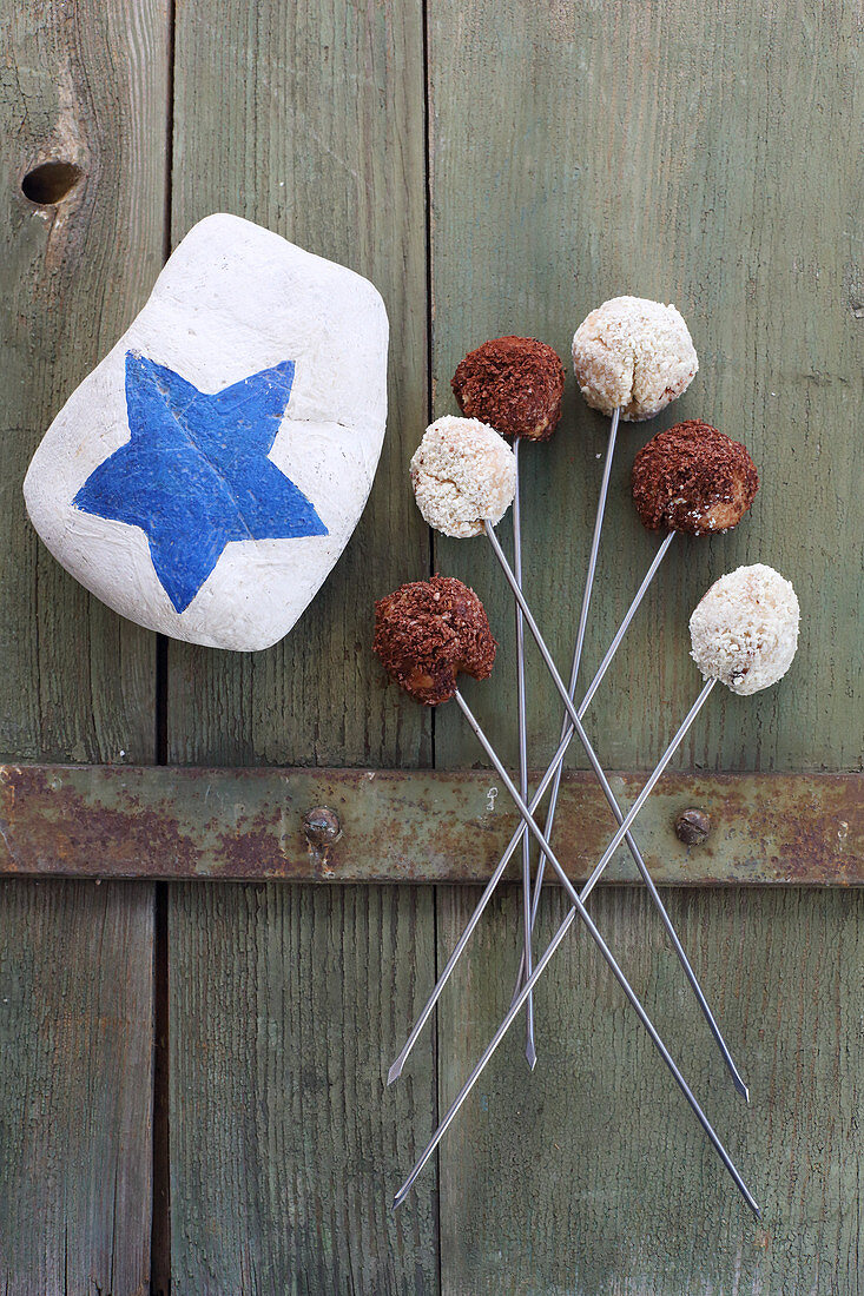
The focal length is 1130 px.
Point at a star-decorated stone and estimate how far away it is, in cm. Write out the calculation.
Position in the image: (219, 441)
Edges: (142, 623), (305, 255)
Size in the image = sqrt((305 - 142)^2 + (623 - 255)^2) = 402 px
Real size ≈ 12.4 cm
Depth = focal length * real size / size in the image = 1130 * 12.4 / 402 = 34.9 cm
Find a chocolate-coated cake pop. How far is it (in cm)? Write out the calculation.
Position in the image: (434, 637)
Edges: (411, 582), (453, 694)
Size in the image = sqrt((453 - 411)^2 + (694 - 582)^2) = 120 px
Real size ≈ 3.7 cm
Depth = focal length * real size / size in the image = 1130 * 3.7 / 120 = 34.8 cm
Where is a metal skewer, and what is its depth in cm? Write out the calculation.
Position in the image: (523, 753)
Edges: (518, 437), (528, 1064)
Size in the image = sqrt((528 - 518)^2 + (1064 - 437)^2) = 627 px
Real size ≈ 19.7 cm
Depth = focal length * real size / size in the image = 1130 * 19.7 / 627 = 35.5 cm
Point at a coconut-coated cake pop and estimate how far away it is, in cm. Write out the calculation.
Position in the image: (746, 629)
Edges: (730, 687), (764, 566)
Size in the image = sqrt((764 - 730)^2 + (687 - 566)^2) = 126 px
Real size ≈ 4.0 cm
Depth = focal length * real size / size in the image = 1130 * 4.0 / 126 = 35.9 cm
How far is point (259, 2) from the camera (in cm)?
39.0
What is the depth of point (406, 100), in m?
0.388
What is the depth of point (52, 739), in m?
0.388
